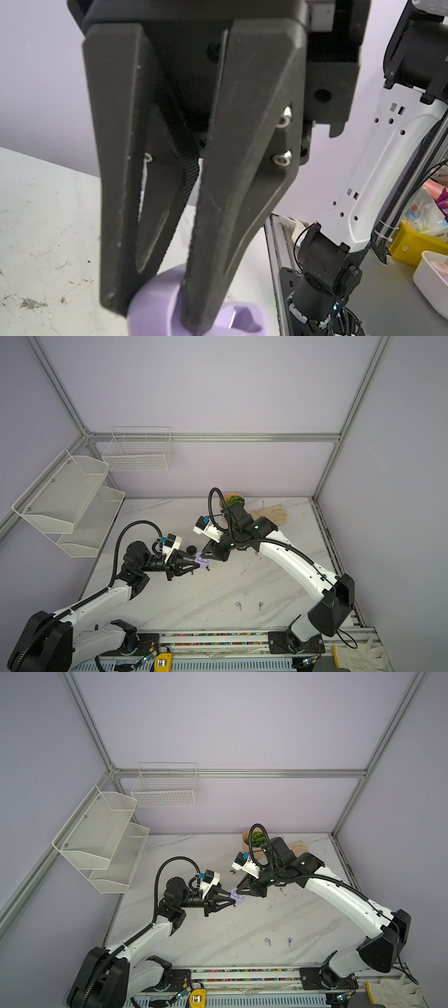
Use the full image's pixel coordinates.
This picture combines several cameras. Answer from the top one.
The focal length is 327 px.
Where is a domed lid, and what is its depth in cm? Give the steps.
Pixel: (153, 327)
Opposite edges: (128, 330), (182, 323)
Span in pixels = √((182 − 128)² + (330 − 323)²) = 54 px
Physical span ≈ 1.4 cm
Depth = focal length × physical span / span in pixels = 327 × 1.4 / 54 = 8.5 cm
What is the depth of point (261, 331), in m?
0.09
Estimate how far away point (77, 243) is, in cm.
50.2
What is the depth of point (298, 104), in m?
0.11
